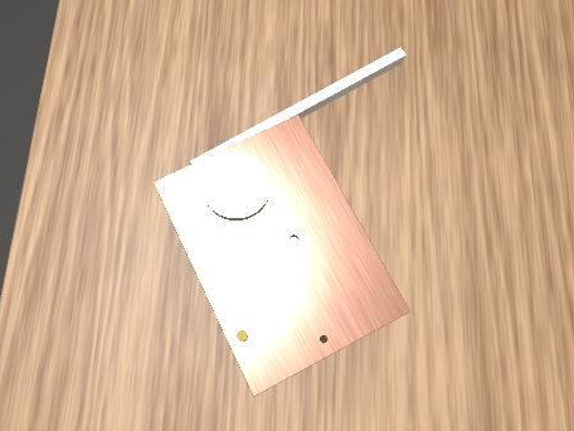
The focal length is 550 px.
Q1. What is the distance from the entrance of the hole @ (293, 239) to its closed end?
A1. around 0.008m

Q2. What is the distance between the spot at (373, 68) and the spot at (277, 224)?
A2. around 0.201m

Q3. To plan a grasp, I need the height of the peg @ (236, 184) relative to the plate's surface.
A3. around 0.009m

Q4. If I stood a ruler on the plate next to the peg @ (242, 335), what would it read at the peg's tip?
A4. around 0.015m

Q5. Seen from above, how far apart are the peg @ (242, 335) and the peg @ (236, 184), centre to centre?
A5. around 0.114m

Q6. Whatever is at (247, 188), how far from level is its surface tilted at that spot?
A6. around 0 degrees

